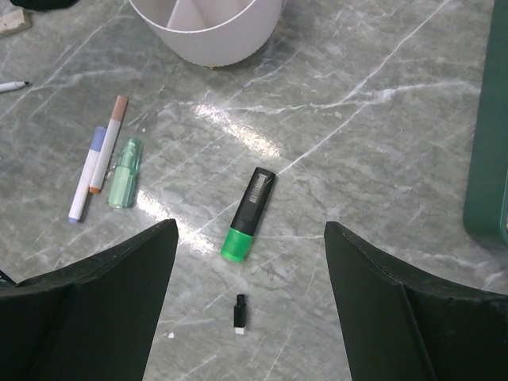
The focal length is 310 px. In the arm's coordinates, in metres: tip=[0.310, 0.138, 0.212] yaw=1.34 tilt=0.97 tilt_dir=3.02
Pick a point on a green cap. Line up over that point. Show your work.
Green cap: at (235, 248)
Where the gripper would land: (287, 221)
Offset right in the image ≈ -0.055 m
Offset up in the image ≈ -0.028 m
Image right, in the arm's axes = (cos(yaw), sin(yaw)) = (cos(1.34), sin(1.34)) = (0.229, 0.973)
Image up, in the arm's axes = (-sin(yaw), cos(yaw)) = (-0.973, 0.229)
Move = offset right × image right + offset up × image up = -0.055 × (0.229, 0.973) + (-0.028) × (-0.973, 0.229) = (0.015, -0.060) m
Target = tip + move = (0.310, 0.138) + (0.015, -0.060) = (0.325, 0.078) m
Distance to move = √(0.015² + (-0.060)²) = 0.062 m
Lined up already (within 0.02 m)? 0.062 ≥ 0.02, so no
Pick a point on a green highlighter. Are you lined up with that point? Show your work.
Green highlighter: at (248, 217)
Where the gripper would land: (287, 221)
Offset right in the image ≈ -0.041 m
Offset up in the image ≈ 0.004 m
Image right, in the arm's axes = (cos(yaw), sin(yaw)) = (cos(1.34), sin(1.34)) = (0.229, 0.973)
Image up, in the arm's axes = (-sin(yaw), cos(yaw)) = (-0.973, 0.229)
Move = offset right × image right + offset up × image up = -0.041 × (0.229, 0.973) + 0.004 × (-0.973, 0.229) = (-0.013, -0.039) m
Target = tip + move = (0.310, 0.138) + (-0.013, -0.039) = (0.297, 0.099) m
Distance to move = √((-0.013)² + (-0.039)²) = 0.041 m
Lined up (within 0.02 m)? 0.041 ≥ 0.02, so no
